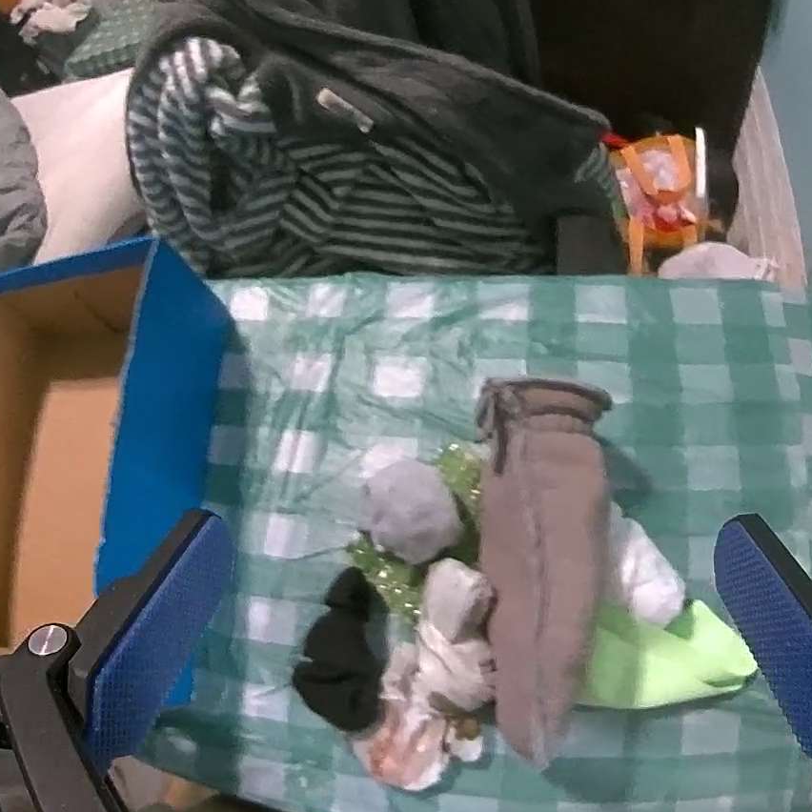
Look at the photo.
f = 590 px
Sweeping the gripper from the image's right edge toward its left edge, which object does it meet first, the long taupe fleece mitten or the black balled sock seen at <337, 653>?
the long taupe fleece mitten
Suppose a robot drags the lime-green flat cloth seen at <668, 658> a little to the left. Relative to the image, is that away from the centre or toward the centre?
toward the centre
Were the black balled sock seen at <337, 653> swapped with the long taupe fleece mitten, would the black balled sock seen at <337, 653> move toward the right side of the frame?
yes
If objects in the photo were listed from top to bottom, which of the grey rolled sock seen at <405, 511> or the black balled sock seen at <337, 653> would come later?
the black balled sock
